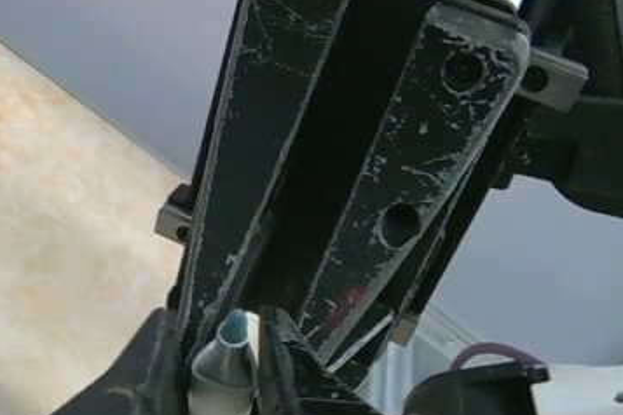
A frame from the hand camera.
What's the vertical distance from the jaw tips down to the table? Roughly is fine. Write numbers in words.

two hundred twenty-two millimetres

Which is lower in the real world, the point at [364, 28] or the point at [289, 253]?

the point at [289, 253]

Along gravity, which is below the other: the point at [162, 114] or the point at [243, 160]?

the point at [162, 114]

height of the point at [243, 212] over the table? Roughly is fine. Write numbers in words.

two hundred thirty-five millimetres

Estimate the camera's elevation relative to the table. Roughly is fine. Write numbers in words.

three hundred fifteen millimetres

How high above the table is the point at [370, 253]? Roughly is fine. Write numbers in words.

two hundred forty-six millimetres

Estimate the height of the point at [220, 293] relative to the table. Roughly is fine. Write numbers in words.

two hundred twenty-two millimetres

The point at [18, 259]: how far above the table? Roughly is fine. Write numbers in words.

zero millimetres

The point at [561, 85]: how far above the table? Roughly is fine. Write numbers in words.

two hundred eighty-nine millimetres

